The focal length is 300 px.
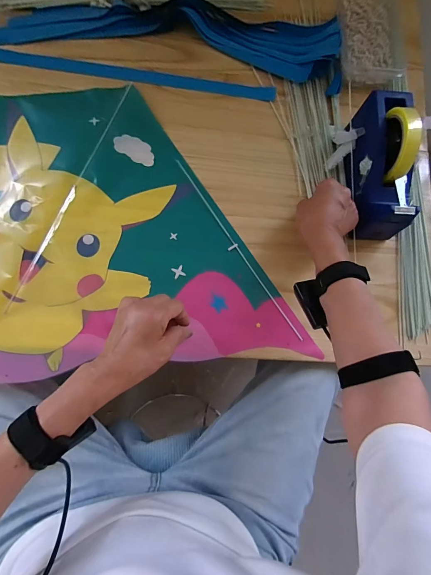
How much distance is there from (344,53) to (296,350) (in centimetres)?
51.0

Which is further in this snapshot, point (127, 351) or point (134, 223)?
point (134, 223)

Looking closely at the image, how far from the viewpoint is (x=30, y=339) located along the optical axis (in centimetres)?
45.7

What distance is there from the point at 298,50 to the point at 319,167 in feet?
0.71

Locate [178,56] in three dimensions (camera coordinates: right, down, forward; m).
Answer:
(-0.063, -0.401, 0.535)

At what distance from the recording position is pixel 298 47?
53.1 cm

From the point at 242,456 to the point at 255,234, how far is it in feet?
1.16

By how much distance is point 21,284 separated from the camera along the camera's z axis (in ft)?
1.55

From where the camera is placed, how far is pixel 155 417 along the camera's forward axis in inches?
37.59

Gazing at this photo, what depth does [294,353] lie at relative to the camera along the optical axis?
0.45 m

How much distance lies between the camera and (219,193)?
1.694 feet

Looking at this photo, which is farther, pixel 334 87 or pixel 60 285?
pixel 334 87

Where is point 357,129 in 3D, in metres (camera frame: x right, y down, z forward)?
(0.227, -0.251, 0.469)

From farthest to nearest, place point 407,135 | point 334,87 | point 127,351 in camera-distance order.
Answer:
point 334,87 → point 407,135 → point 127,351

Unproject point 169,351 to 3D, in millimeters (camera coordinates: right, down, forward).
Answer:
(-54, 77, 358)

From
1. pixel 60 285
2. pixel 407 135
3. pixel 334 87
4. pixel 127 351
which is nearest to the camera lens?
pixel 127 351

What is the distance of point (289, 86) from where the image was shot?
535 mm

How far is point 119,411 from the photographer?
929 mm

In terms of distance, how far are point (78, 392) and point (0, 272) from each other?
28.3 cm

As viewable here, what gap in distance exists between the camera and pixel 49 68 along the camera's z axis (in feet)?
1.79

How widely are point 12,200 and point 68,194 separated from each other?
0.09m

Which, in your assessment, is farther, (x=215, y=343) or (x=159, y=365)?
(x=215, y=343)

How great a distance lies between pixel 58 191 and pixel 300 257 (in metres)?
0.41
